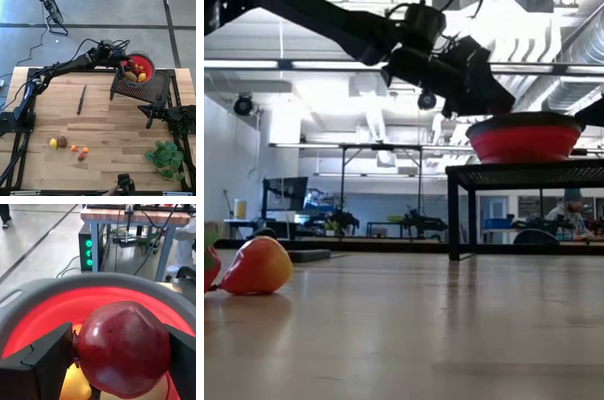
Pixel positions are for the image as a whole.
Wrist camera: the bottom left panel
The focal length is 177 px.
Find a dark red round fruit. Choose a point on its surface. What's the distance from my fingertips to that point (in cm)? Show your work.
Where the fingertips would meet: at (117, 334), depth ≈ 11.0 cm
Dark red round fruit: at (124, 348), depth ≈ 7.1 cm
Forward = object depth − fingertip depth = 7.1 − 11.0 = -3.9 cm
Right of the fingertips ≈ -0.1 cm
Down from the fingertips ≈ -0.1 cm
Straight-line distance = √(forward² + right² + down²) = √((-3.9)² + (-0.1)² + (-0.1)²) = 3.9 cm
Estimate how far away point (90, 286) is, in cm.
21.5
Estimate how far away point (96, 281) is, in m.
0.214
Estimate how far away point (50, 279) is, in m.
0.204
